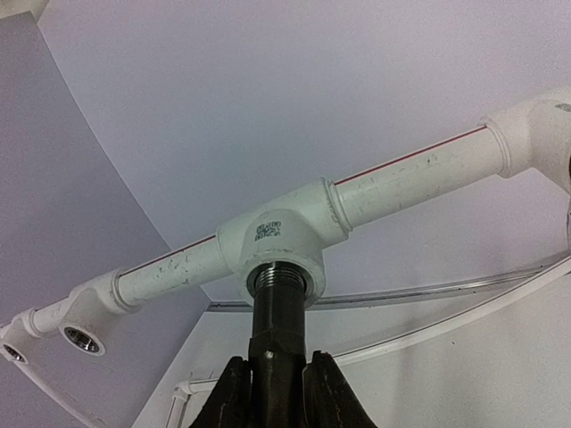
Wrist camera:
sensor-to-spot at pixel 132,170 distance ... 0.674 meters
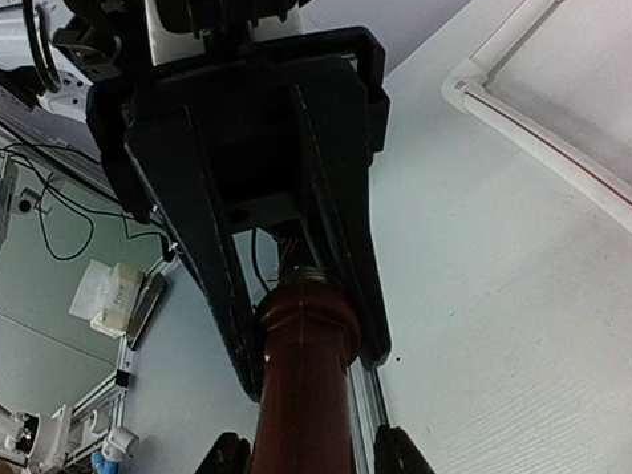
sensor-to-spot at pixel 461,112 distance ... 0.452 meters
